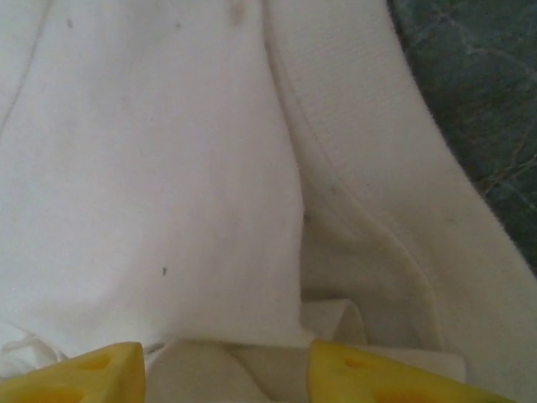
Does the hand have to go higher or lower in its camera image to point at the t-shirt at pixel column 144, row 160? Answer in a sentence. It has to go up to point at the t-shirt at pixel column 144, row 160.
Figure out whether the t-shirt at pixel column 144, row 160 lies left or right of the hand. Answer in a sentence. The answer is left.
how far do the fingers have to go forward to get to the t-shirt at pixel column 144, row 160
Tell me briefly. Estimated 1.5in.
